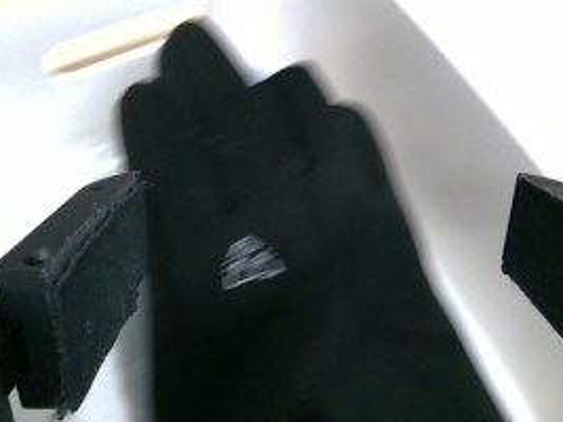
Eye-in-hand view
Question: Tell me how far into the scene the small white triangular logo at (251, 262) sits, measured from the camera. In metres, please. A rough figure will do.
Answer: Roughly 0.22 metres

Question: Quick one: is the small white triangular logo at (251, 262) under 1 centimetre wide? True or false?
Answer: False

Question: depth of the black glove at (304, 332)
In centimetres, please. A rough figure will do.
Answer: Roughly 20 centimetres

